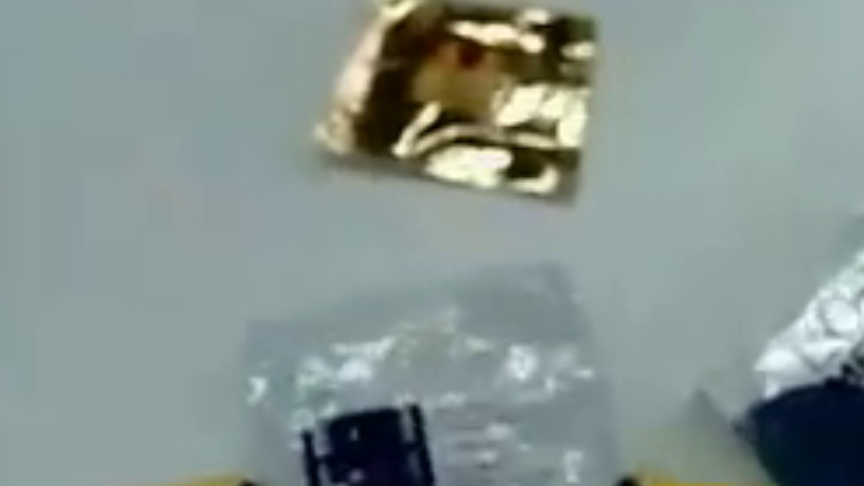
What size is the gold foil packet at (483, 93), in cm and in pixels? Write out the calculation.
True size: about 6.4 cm
Opposite edges: (341, 74), (584, 108)
Size in pixels = sqrt((584 - 341)^2 + (108 - 74)^2) = 245 px
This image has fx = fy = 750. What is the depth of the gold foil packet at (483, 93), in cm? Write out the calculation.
Distance = focal length * true size / size in pixels = 750 * 6.4 / 245 = 19.6 cm
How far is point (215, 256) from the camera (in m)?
0.163
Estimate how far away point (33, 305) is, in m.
0.155
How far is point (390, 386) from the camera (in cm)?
13.2
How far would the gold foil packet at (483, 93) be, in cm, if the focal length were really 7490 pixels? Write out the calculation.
Distance = focal length * true size / size in pixels = 7490 * 6.4 / 245 = 195.7 cm
